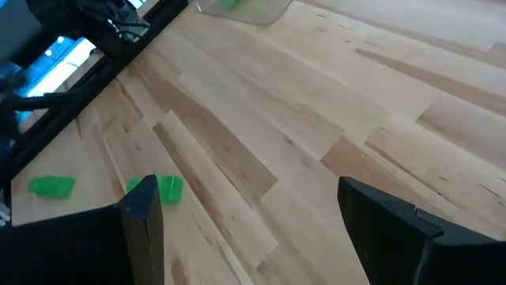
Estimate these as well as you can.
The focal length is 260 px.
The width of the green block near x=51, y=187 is 0.04m.
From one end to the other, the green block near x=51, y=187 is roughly 0.07m.
